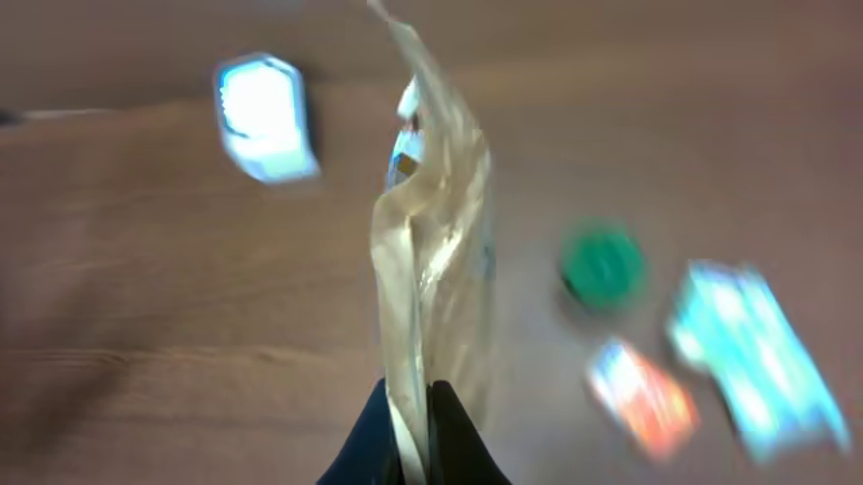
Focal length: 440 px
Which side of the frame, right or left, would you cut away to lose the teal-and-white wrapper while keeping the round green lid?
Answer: Right
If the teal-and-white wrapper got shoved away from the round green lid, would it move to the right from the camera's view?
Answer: Yes
